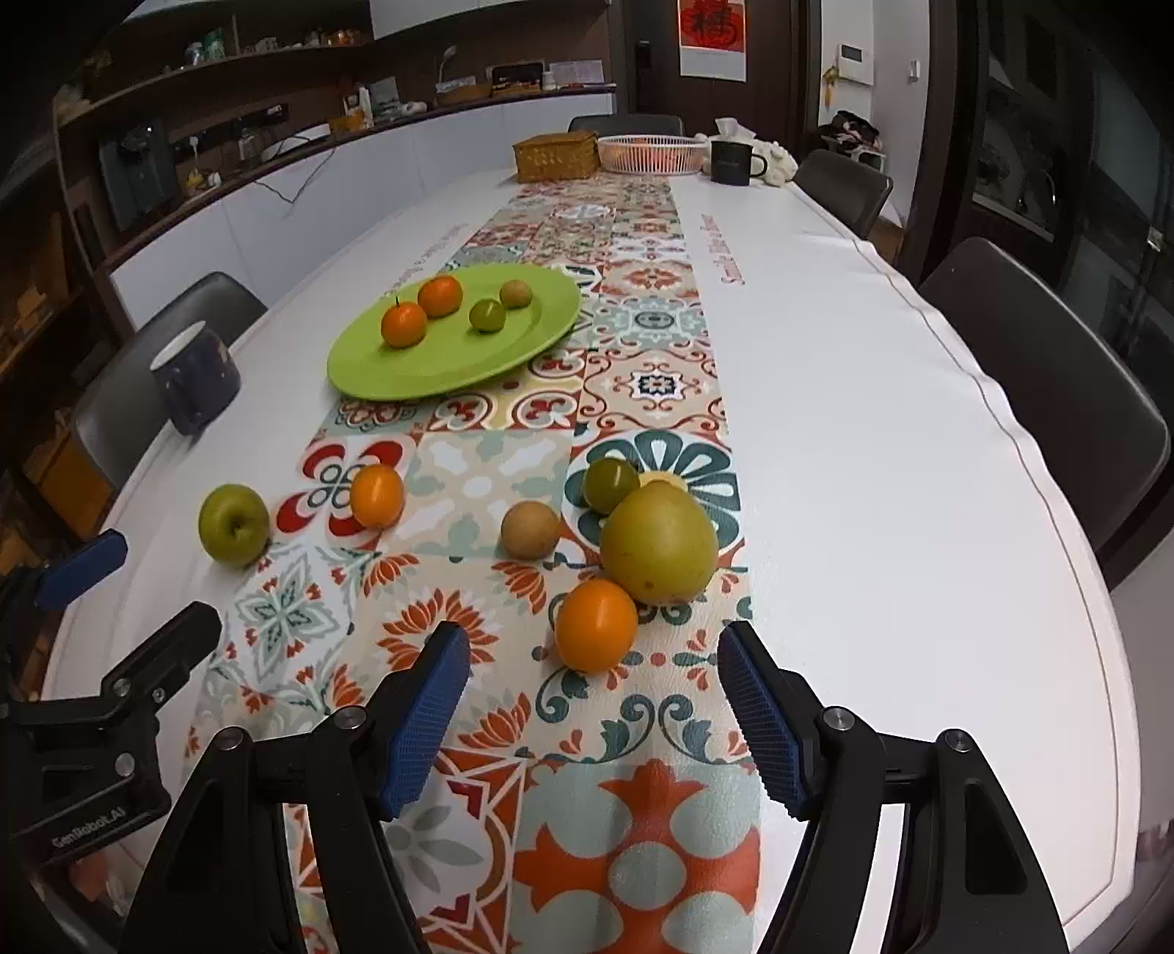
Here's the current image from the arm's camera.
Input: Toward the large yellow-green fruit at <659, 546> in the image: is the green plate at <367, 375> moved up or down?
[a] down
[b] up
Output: a
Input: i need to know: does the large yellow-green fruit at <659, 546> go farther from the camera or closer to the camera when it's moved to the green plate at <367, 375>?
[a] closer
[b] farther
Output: b
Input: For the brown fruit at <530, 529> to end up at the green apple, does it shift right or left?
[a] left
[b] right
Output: a
